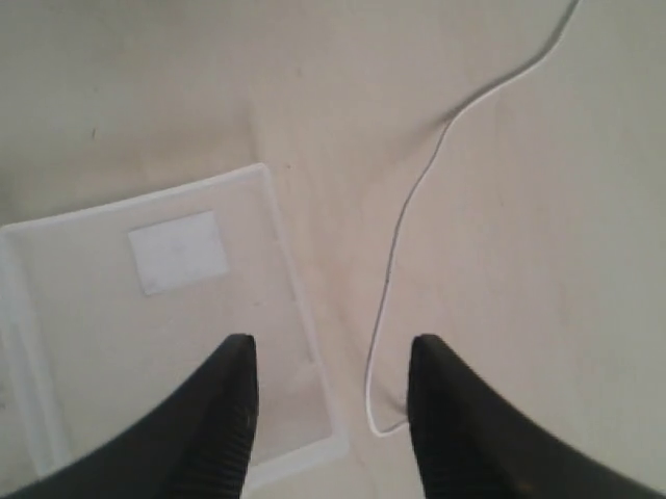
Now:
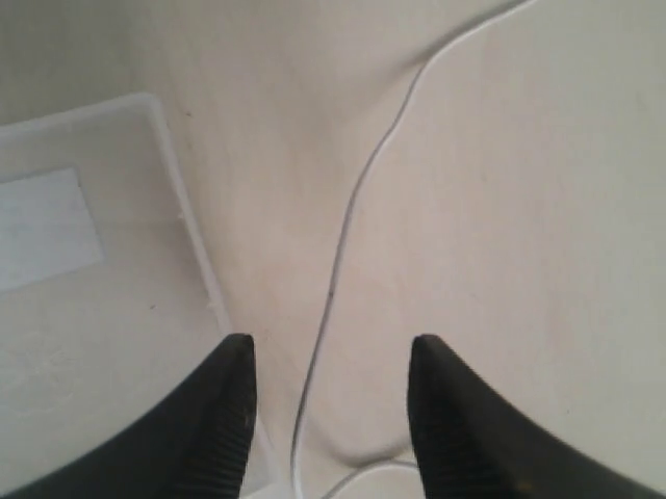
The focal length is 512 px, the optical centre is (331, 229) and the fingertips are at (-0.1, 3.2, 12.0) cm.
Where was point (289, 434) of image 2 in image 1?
[360, 384]
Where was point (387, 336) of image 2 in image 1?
[430, 319]
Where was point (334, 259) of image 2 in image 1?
[388, 262]
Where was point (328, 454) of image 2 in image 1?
[388, 402]
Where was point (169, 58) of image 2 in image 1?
[274, 132]
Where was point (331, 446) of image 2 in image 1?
[389, 396]
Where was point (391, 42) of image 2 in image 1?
[425, 107]
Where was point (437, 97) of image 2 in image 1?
[461, 144]
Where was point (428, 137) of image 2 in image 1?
[455, 174]
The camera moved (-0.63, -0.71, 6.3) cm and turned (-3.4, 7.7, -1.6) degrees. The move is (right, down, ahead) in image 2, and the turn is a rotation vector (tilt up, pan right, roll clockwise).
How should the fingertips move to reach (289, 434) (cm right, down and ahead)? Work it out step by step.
In image 1: (360, 384)
Lens distortion: small
With the camera's turn undone = (360, 384) rotated by (3.4, -7.7, 1.6) degrees = (287, 351)
Shift in y = 351 - 434 = -83 px
Pixels from centre = 351 - 229 = 122 px
Depth = (focal length · move down - pixels from centre · move ahead) / shift = (512 · (-0.71) - 122 · 6.3) / (-83) = (-363.52 - 768.6) / (-83) = -1132.12 / (-83) = 13.6 cm
Right of the camera = (x - centre x) · depth / focal length = (289 - 331) · 13.6 / 512 = -1.1 cm
Down from the camera = (y - centre y) · depth / focal length = (434 - 229) · 13.6 / 512 = 5.4 cm
From the fingertips = (right, down, depth) - fingertips = (-1.1, 5.4, 13.6) - (-0.1, 3.2, 12.0) = (-1.0, 2.2, 1.6) cm
Between the fingers? no
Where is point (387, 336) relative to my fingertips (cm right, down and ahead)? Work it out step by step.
In image 1: (430, 319)
Lens distortion: small
With the camera's turn undone = (430, 319) rotated by (3.4, -7.7, 1.6) degrees = (357, 288)
Shift in y = 288 - 336 = -48 px
Pixels from centre = 288 - 229 = 59 px
Depth = (focal length · move down - pixels from centre · move ahead) / shift = (512 · (-0.71) - 59 · 6.3) / (-48) = (-363.52 - 371.7) / (-48) = -735.22 / (-48) = 15.3 cm
Right of the camera = (x - centre x) · depth / focal length = (387 - 331) · 15.3 / 512 = 1.7 cm
Down from the camera = (y - centre y) · depth / focal length = (336 - 229) · 15.3 / 512 = 3.2 cm
From the fingertips = (right, down, depth) - fingertips = (1.7, 3.2, 15.3) - (-0.1, 3.2, 12.0) = (1.8, 0.0, 3.3) cm
Between the fingers? no
